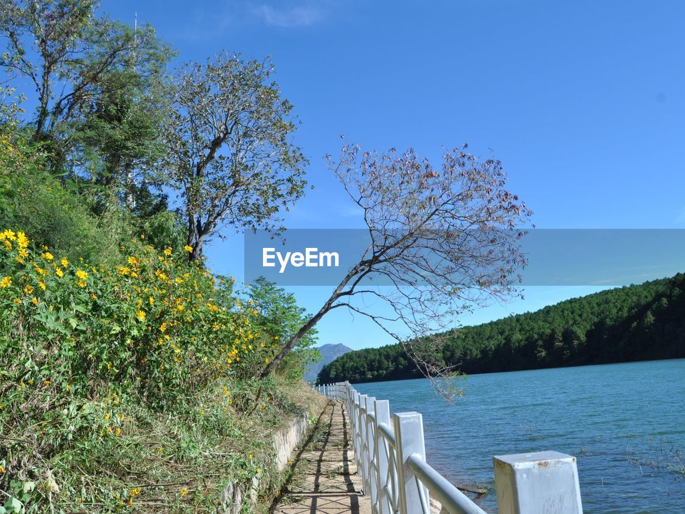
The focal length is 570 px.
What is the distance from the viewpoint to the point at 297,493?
6.68 meters

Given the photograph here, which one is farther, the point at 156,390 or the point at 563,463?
the point at 156,390

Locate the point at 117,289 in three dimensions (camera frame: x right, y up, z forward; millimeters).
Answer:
(-1971, -284, 5034)

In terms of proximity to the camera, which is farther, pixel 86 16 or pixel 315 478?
pixel 86 16

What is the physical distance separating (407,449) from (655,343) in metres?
78.7

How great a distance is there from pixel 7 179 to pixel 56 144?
9.72m

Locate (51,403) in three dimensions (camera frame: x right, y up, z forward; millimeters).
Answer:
(-1851, -934, 3668)

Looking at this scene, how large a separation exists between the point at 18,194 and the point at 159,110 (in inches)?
441

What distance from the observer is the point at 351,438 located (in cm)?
1176

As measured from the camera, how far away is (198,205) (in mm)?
15956

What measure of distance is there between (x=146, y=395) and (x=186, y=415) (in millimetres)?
475

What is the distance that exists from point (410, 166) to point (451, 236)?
1622 mm

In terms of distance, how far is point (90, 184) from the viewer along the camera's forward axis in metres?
14.4

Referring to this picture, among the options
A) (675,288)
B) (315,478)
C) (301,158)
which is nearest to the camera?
(315,478)

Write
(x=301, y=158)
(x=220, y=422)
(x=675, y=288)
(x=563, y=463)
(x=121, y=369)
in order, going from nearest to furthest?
(x=563, y=463) < (x=121, y=369) < (x=220, y=422) < (x=301, y=158) < (x=675, y=288)

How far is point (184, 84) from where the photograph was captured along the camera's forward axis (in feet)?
53.3

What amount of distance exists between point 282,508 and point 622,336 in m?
80.5

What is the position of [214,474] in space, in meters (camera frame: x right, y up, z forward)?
(-1.03, -1.75, 4.57)

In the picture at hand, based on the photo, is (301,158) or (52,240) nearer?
(52,240)

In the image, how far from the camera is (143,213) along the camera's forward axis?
17.6 meters

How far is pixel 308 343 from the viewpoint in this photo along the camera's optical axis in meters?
16.9

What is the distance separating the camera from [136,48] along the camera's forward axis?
62.1 feet

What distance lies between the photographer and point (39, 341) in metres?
3.73
